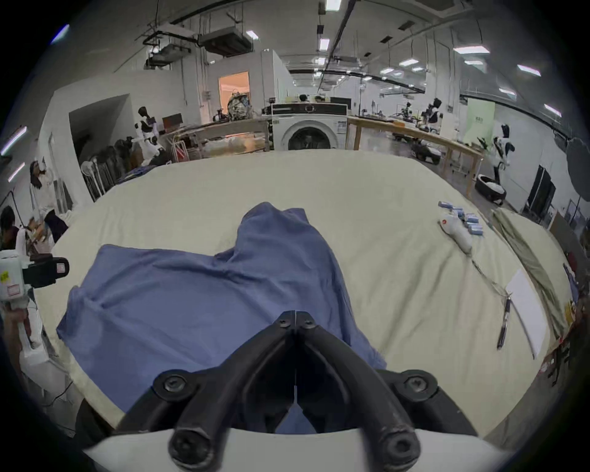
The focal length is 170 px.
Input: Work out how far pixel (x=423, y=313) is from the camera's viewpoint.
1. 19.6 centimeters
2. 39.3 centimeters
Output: 1. 19.6 centimeters
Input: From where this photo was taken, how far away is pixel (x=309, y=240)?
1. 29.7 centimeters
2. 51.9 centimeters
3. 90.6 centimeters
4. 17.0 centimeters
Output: 1. 29.7 centimeters
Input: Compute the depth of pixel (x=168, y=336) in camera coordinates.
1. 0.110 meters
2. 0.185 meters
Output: 2. 0.185 meters
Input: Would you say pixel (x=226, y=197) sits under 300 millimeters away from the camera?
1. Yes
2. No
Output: 2. No
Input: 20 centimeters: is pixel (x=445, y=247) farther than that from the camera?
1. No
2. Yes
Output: 2. Yes
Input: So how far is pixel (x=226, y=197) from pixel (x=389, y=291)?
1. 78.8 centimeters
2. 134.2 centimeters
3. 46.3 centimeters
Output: 3. 46.3 centimeters
